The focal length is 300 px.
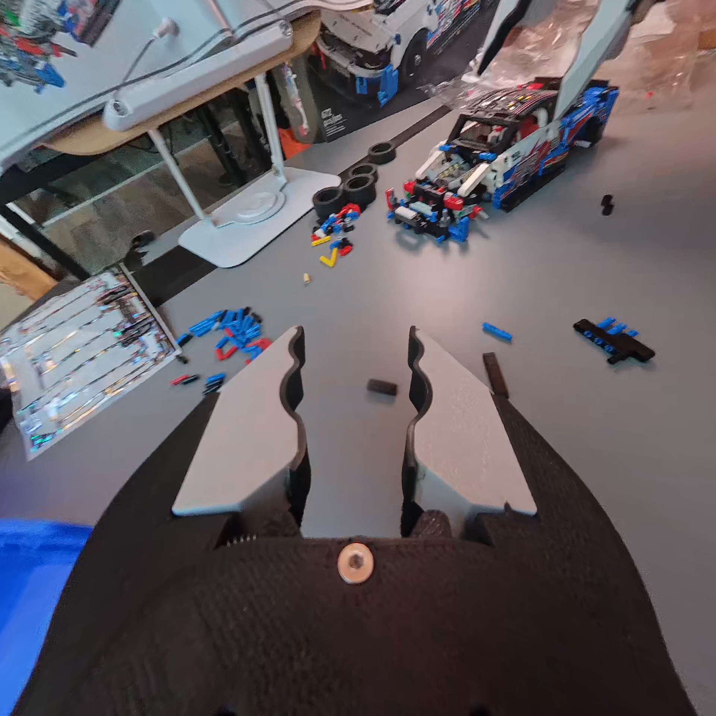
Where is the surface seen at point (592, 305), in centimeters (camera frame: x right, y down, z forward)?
(18.5, -4.2, 23.8)

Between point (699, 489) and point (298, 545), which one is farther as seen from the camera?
point (699, 489)

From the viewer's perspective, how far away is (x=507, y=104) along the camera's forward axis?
0.311m

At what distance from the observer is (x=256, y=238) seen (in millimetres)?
404

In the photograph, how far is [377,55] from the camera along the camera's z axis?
48.2cm

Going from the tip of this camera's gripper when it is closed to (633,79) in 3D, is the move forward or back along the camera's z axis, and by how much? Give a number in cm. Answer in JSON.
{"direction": "forward", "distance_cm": 22.4}

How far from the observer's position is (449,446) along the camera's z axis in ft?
0.249

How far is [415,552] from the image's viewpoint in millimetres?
52

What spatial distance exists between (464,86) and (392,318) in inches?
19.23

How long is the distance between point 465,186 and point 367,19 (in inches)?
14.68

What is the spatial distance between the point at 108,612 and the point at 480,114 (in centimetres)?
44.2

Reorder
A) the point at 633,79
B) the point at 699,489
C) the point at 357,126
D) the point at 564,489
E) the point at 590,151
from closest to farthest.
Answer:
1. the point at 564,489
2. the point at 699,489
3. the point at 590,151
4. the point at 633,79
5. the point at 357,126

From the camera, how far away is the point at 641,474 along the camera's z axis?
0.557 feet

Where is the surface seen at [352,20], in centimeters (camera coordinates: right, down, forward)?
(-0.7, -49.8, 44.3)

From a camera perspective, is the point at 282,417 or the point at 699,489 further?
the point at 699,489

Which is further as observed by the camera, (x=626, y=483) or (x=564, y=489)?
(x=626, y=483)

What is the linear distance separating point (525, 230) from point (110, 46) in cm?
40.8

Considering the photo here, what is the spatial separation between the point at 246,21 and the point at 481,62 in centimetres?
23.2

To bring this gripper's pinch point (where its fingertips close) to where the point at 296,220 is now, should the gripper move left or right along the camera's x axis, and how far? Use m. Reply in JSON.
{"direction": "left", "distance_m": 0.085}

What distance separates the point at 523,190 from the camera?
1.083 feet

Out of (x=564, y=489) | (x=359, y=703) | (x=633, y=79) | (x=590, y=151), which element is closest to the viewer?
(x=359, y=703)

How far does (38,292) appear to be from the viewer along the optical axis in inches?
74.68

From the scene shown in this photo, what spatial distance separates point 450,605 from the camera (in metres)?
0.045

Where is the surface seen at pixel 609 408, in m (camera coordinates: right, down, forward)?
(0.162, 0.032, 0.193)

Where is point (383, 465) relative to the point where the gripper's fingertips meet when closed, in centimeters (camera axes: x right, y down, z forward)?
(1.8, 8.8, 5.3)

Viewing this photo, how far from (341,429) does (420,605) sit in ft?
0.601

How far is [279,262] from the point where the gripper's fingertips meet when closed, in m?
0.257
